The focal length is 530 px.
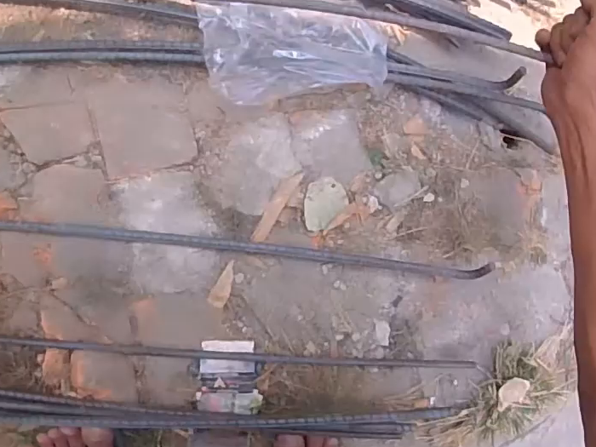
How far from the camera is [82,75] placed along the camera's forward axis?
512 millimetres

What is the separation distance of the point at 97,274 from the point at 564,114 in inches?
18.79

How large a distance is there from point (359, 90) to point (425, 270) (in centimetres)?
21.8

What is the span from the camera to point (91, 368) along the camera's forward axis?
513 millimetres

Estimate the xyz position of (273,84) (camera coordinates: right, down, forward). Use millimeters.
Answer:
(-21, -133, 490)

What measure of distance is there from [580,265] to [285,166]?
310mm

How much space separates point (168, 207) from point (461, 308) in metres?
0.367

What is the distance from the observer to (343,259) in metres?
0.574

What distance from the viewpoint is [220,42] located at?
48.7cm

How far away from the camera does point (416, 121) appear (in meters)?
0.581

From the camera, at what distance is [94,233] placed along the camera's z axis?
20.22 inches

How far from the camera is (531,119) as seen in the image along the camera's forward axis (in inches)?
24.34

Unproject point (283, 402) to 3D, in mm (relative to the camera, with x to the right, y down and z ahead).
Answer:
(-14, 200, 562)

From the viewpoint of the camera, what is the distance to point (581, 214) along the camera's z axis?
0.386 m

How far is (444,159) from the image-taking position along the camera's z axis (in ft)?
1.952

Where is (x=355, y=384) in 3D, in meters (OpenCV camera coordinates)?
(0.071, 0.186, 0.592)
